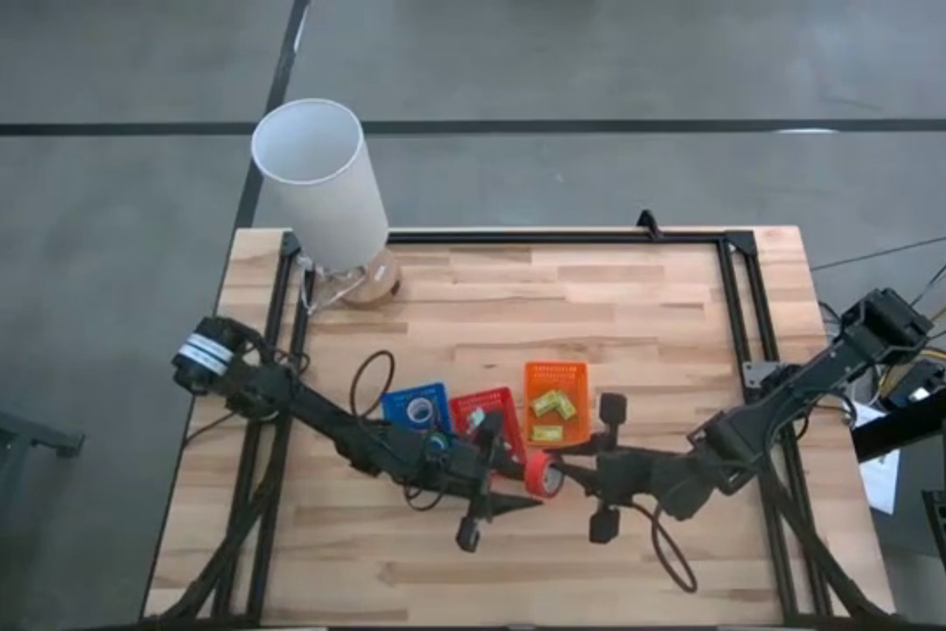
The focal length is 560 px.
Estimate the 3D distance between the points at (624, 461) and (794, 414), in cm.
20.5
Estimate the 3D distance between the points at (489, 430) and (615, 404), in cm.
17.6
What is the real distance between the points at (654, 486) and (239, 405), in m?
0.646
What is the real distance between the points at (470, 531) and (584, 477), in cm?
15.7
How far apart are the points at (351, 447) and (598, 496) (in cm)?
33.2
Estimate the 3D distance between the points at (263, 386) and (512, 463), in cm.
33.0
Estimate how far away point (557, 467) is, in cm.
73.7
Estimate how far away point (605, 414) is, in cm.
70.5
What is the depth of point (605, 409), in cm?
70.6
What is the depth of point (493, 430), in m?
0.761
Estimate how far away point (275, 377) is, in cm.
67.6
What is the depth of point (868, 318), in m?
0.686
